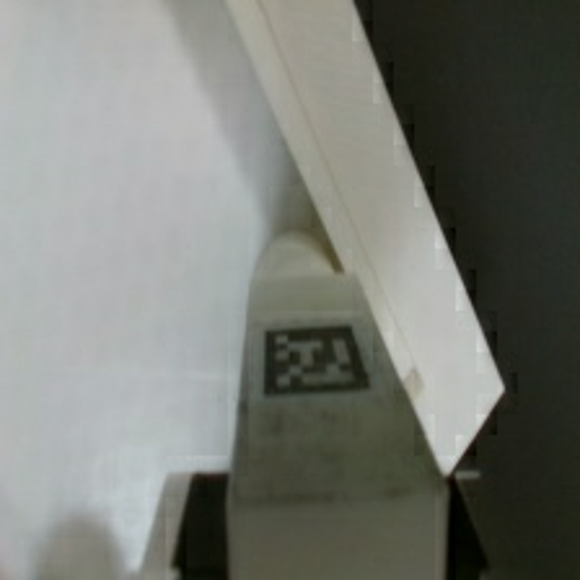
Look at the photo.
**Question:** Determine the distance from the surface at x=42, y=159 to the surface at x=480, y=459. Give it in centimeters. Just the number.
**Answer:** 17.2

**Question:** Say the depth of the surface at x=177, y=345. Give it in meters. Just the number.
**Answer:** 0.147

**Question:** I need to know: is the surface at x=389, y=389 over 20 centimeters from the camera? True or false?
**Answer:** False.

